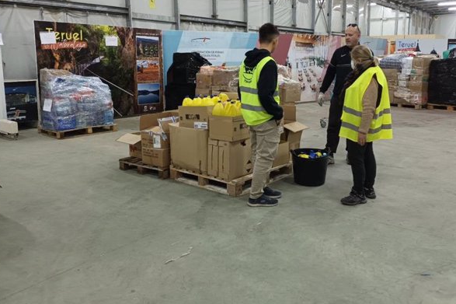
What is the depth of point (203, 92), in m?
7.793
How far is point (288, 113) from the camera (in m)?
4.992
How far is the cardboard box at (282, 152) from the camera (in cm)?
465.2
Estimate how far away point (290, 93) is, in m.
5.203
